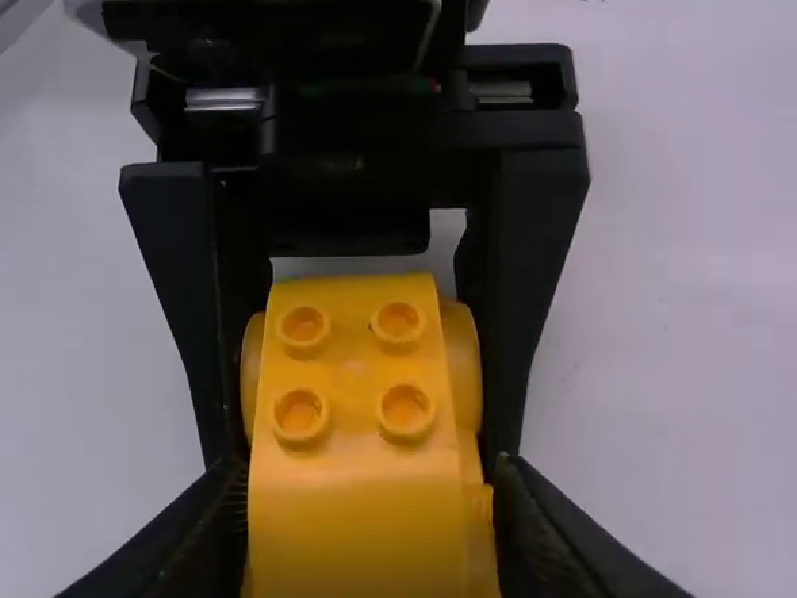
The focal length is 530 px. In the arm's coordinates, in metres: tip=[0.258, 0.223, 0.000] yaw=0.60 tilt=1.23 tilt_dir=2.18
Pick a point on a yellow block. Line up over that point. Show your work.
Yellow block: pixel (368, 505)
Going straight down, the gripper lands at: (369, 483)
Offset right in the image ≈ 0.001 m
Offset up in the image ≈ -0.009 m
Image right, in the arm's axes = (cos(yaw), sin(yaw)) = (cos(0.60), sin(0.60)) = (0.825, 0.565)
Image up, in the arm's axes = (-sin(yaw), cos(yaw)) = (-0.565, 0.825)
Move = offset right * image right + offset up * image up = 0.001 * (0.825, 0.565) + (-0.009) * (-0.565, 0.825) = (0.006, -0.007) m
New position = tip + move = (0.258, 0.223) + (0.006, -0.007) = (0.264, 0.216) m
Length of the move = sqrt(0.006^2 + (-0.007)^2) = 0.009 m
Lined up before moving (within 0.02 m)? 0.009 < 0.02, so yes
